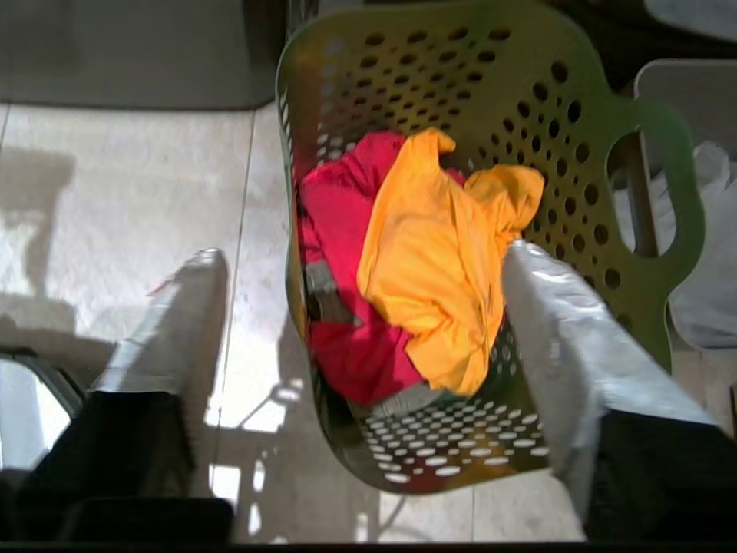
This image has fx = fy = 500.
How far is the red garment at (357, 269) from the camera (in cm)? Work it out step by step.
Real size ≈ 29.5 cm
Edges: (349, 151), (368, 404)
Size in the image = √((368 - 349)² + (404 - 151)²) = 254 px
Distance from the camera = focal length × real size / size in the image = 500 × 29.5 / 254 = 58.1 cm
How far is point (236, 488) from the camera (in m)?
0.616
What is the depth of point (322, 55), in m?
0.440
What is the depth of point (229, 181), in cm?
69.5
